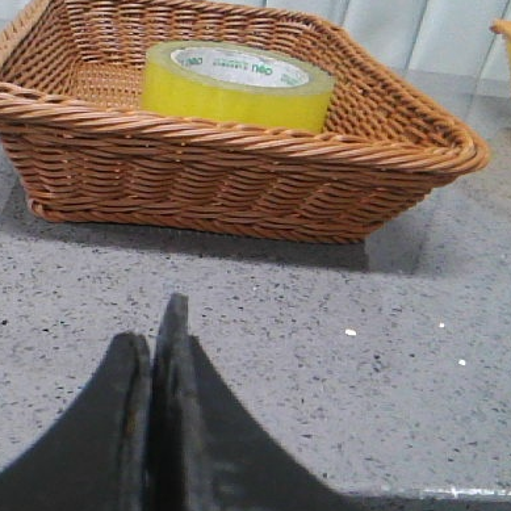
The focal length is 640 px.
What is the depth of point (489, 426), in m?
0.224
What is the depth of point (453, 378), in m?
0.245
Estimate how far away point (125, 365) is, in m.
0.104
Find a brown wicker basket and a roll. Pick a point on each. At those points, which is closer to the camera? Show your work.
Brown wicker basket: pixel (237, 176), depth ≈ 28.3 cm
Roll: pixel (205, 79), depth ≈ 34.1 cm
Comparison: 28.3 < 34.1
Answer: brown wicker basket
